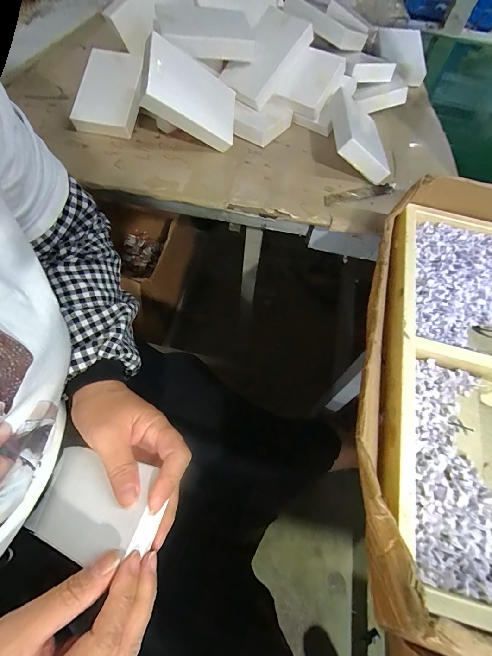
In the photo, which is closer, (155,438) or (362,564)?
(155,438)

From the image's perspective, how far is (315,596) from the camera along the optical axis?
0.76m

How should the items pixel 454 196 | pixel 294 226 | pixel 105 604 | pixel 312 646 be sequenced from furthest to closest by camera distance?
pixel 312 646 > pixel 294 226 > pixel 454 196 > pixel 105 604

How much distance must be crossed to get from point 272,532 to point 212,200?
856 mm

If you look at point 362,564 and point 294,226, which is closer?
point 294,226

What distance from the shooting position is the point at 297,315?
1.34 metres

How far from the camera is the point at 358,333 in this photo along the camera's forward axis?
126.2cm

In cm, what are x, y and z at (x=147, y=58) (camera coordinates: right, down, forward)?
(-10.3, -28.1, 32.3)

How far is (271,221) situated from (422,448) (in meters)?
0.26

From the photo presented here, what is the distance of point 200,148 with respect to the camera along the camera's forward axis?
0.40 m

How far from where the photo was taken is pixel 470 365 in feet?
0.79

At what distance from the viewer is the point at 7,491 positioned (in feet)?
0.69

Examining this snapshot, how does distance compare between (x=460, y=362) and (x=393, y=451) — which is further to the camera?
(x=460, y=362)

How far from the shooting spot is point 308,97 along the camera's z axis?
15.58 inches

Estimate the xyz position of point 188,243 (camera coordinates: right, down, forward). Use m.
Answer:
(-0.202, -0.296, 1.085)

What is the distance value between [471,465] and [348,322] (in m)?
1.10

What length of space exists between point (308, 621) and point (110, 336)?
0.89 m

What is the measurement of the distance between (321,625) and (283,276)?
1028mm

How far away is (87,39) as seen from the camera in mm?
516

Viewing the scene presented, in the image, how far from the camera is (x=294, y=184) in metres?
0.38

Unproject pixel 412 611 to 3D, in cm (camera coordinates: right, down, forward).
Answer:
(8.2, 13.9, 15.2)

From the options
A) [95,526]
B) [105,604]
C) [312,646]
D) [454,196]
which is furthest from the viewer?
[312,646]

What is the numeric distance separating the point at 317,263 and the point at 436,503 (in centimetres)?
109.5
